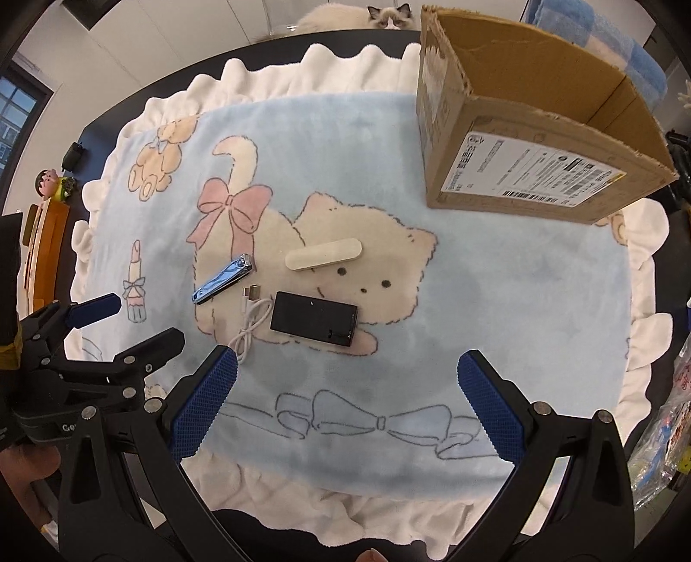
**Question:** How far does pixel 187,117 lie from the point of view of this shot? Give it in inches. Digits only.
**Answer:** 10.5

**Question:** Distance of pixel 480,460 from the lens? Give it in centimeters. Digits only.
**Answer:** 17.3

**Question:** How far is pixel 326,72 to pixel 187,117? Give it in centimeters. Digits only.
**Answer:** 19.5

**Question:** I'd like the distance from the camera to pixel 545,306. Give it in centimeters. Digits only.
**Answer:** 18.6

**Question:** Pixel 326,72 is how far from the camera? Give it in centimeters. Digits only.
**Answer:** 25.1

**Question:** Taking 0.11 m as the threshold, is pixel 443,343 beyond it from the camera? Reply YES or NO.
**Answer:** YES

